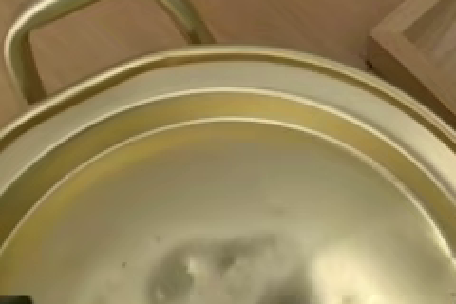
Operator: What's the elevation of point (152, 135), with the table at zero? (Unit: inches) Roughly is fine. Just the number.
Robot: 3
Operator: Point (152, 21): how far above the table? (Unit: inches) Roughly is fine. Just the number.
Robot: 0
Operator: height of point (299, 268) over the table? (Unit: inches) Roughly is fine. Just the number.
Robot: 3
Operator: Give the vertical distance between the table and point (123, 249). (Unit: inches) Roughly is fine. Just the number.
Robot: 3
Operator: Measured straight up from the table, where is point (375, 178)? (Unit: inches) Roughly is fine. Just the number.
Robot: 3
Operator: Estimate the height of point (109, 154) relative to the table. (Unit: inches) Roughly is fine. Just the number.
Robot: 3
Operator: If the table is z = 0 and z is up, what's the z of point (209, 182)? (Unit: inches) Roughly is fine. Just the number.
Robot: 3
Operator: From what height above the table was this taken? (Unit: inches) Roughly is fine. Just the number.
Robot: 10
